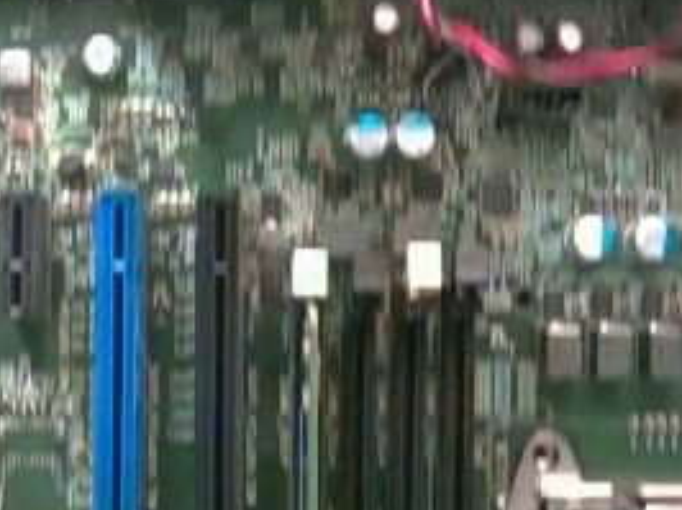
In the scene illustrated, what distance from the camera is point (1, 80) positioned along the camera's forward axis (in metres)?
0.21

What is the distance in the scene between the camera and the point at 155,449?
21.1 cm

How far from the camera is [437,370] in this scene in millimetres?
212

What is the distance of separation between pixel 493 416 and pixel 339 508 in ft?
0.12

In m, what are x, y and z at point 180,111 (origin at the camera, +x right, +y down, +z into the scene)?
(-0.034, -0.031, 0.213)

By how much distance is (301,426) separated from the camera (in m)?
0.21

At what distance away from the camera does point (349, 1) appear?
215 millimetres

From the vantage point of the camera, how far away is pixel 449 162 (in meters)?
0.21

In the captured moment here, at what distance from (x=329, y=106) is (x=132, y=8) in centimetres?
4.7

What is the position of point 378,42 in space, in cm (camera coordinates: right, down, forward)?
(0.8, -4.4, 21.0)

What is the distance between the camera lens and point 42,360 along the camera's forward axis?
0.21 m

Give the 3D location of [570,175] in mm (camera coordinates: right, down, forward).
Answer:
(48, -17, 217)

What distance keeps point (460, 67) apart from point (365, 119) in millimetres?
25

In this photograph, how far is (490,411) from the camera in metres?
0.21

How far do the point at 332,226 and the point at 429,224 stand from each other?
0.02 meters

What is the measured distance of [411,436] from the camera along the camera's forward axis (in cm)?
21.2

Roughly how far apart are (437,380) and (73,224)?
8.3 cm

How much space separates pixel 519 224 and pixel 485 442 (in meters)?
0.05
